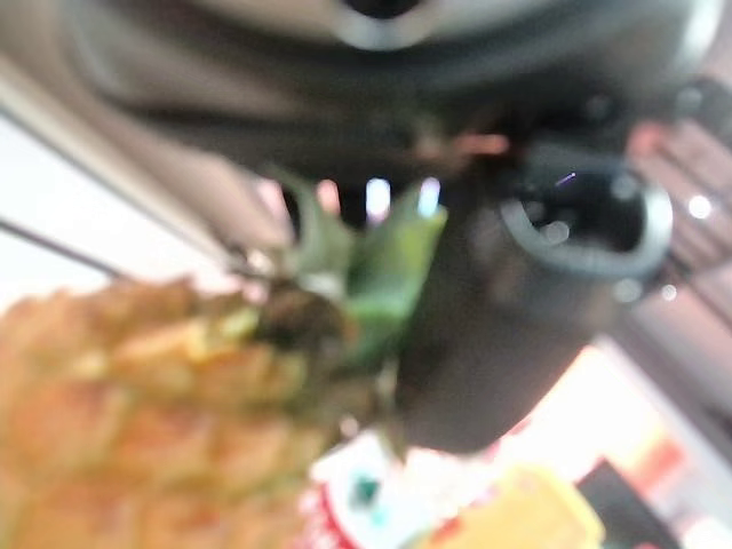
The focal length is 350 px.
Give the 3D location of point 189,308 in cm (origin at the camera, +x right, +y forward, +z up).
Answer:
(-4.0, 7.1, -0.4)

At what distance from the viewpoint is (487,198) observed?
5.1 centimetres

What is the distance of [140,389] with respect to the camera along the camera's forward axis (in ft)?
0.188

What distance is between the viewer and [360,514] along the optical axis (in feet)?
0.610

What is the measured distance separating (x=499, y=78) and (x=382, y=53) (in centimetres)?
1.5

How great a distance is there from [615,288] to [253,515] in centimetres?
7.1

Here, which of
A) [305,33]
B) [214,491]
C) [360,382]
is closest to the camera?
[305,33]

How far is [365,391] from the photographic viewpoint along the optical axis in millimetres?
81

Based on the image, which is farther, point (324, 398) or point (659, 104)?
point (324, 398)

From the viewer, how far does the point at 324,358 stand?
0.276 ft

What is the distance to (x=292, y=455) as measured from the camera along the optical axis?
0.229ft

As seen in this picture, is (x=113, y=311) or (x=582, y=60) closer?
(x=582, y=60)

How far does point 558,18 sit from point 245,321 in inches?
2.97

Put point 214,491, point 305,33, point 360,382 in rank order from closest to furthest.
point 305,33
point 214,491
point 360,382

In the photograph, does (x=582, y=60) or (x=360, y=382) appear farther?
(x=360, y=382)

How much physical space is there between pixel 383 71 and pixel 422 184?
0.090 feet

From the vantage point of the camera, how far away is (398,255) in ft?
0.341

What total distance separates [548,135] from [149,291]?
78 millimetres

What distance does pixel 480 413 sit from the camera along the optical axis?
0.067 meters

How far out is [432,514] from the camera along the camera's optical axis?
19.7cm

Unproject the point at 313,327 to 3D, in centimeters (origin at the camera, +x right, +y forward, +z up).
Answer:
(-1.7, 8.8, -1.0)

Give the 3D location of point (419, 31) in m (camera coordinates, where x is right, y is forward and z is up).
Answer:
(0.004, 0.041, 0.030)
